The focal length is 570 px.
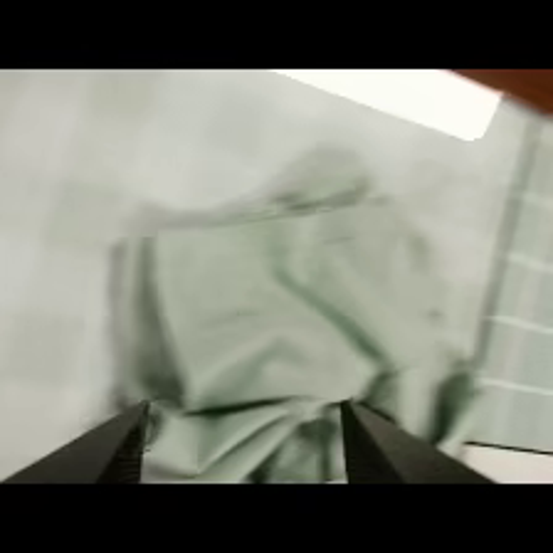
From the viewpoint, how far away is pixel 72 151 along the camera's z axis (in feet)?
1.20

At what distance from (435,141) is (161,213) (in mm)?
244

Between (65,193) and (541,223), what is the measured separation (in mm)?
403

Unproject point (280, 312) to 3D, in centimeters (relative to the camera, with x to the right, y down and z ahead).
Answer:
(2.9, 0.4, 41.1)

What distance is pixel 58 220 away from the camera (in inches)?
14.26

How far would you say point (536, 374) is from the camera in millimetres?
486

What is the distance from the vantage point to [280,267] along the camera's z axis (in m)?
0.41

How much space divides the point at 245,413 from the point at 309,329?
0.260 ft

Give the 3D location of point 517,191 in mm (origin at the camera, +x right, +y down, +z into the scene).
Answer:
(242, -101, 495)

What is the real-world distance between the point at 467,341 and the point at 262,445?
7.84 inches

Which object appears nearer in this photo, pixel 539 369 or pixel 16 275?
pixel 16 275

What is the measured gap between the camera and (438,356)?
1.496 feet

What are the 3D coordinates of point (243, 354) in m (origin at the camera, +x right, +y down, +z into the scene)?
(0.002, 0.033, 0.394)

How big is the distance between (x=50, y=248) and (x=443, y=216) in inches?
12.14

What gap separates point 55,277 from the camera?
36.1cm

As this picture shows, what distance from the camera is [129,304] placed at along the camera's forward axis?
1.232ft

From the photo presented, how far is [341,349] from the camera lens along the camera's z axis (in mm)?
425

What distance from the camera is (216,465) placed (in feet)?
1.24
